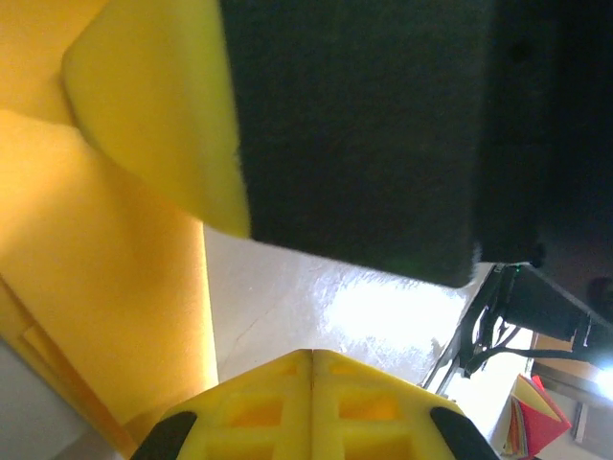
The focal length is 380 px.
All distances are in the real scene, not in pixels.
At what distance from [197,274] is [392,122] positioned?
0.216 ft

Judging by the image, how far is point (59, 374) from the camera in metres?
0.07

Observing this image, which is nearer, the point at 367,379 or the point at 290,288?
the point at 367,379

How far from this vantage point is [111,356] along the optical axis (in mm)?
79

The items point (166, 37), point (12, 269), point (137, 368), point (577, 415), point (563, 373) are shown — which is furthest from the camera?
point (577, 415)

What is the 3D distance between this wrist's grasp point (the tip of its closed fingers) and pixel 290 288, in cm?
3.5

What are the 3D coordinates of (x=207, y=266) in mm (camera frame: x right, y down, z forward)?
(-25, 9, 95)

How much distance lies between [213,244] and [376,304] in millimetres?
103

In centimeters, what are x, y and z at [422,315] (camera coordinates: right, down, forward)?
(7.0, 5.2, 22.8)

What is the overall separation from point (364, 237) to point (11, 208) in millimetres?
57

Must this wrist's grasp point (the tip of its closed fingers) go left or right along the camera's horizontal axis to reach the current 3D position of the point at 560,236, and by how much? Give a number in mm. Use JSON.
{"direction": "right", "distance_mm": 37}

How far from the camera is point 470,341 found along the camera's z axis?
1.040ft

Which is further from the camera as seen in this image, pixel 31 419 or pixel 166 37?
pixel 31 419

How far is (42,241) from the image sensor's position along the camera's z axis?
6.6 cm

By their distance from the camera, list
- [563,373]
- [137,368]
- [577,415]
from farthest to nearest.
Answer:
[577,415] > [563,373] > [137,368]

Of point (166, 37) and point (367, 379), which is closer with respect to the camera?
point (166, 37)

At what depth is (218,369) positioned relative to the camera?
0.11 meters

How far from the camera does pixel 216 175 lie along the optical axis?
4.6 centimetres

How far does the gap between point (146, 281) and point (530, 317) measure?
358 mm

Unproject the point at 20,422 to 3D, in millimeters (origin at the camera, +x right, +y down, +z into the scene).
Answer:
(-53, 36, 70)

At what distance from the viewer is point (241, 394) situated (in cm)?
7.0

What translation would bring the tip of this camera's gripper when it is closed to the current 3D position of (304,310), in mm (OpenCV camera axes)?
(-3, -7, 39)

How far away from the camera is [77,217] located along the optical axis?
6.9 cm

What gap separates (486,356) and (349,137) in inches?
13.67

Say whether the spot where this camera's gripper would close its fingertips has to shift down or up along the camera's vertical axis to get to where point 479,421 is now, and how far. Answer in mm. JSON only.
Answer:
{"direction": "down", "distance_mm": 203}

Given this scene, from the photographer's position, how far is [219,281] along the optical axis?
0.10 metres

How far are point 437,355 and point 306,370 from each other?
0.723 feet
